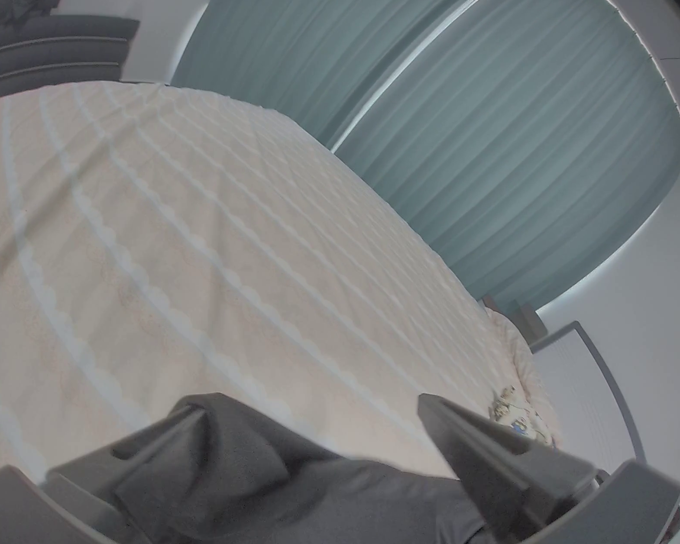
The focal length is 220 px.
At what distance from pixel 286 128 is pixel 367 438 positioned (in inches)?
38.59

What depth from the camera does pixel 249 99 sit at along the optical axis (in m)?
1.25

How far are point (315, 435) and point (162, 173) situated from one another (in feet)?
1.20

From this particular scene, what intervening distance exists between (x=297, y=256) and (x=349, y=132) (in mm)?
1229

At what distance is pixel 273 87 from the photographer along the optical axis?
118.8 cm

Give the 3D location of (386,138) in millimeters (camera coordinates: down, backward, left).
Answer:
(-781, -1212, -281)

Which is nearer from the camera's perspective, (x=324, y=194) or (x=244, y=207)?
(x=244, y=207)

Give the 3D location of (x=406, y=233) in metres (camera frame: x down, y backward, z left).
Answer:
(-0.158, -0.900, -0.270)

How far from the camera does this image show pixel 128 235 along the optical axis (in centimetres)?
16.2

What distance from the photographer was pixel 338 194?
634mm

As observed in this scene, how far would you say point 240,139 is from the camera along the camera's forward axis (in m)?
0.46

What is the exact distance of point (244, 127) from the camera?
0.53 meters

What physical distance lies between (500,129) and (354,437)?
155.3 centimetres

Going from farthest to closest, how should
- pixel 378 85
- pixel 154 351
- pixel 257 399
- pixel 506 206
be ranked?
1. pixel 506 206
2. pixel 378 85
3. pixel 257 399
4. pixel 154 351

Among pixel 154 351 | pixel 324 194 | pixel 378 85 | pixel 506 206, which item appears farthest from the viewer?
pixel 506 206

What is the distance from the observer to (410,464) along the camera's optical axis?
21.0 cm

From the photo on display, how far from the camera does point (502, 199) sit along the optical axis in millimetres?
1175

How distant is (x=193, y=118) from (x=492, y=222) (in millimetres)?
1533

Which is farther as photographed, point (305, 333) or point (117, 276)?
point (305, 333)

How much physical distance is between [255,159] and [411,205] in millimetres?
1117

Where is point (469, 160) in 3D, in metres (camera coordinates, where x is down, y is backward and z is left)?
(-0.645, -1.141, -0.748)

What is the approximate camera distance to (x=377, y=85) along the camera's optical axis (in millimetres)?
1065
